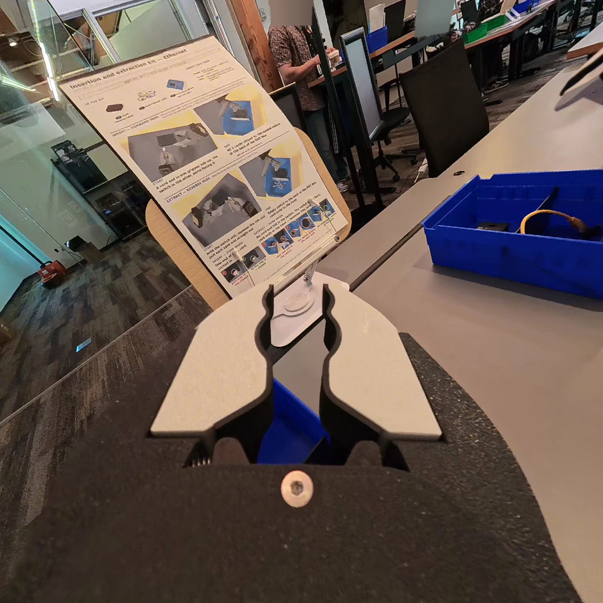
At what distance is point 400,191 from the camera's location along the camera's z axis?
2.580 meters

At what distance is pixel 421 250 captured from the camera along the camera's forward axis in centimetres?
62.7

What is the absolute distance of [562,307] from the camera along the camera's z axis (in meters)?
0.402

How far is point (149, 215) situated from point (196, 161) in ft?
0.382

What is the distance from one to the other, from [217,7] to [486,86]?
395.1 cm

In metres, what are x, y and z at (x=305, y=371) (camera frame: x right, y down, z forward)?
(0.008, 0.129, 0.487)

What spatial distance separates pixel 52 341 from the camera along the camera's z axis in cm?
311.7

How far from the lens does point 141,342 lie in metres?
2.290

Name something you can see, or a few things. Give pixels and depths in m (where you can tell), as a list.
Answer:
- bin (519,255): 0.426 m
- instruction sheet (203,162): 0.435 m
- yellow cord (547,212)
- switch (492,226)

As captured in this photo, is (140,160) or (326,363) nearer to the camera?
(326,363)

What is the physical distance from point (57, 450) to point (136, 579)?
240.9cm

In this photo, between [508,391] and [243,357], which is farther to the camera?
[508,391]

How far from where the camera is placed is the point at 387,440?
0.062 m

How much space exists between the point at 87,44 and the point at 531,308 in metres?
4.695

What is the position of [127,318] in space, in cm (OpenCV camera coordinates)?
(-182.8, 17.8, 280.3)

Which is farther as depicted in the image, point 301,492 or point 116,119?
point 116,119

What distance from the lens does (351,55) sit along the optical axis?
2.770ft

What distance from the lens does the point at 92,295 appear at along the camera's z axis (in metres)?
3.893
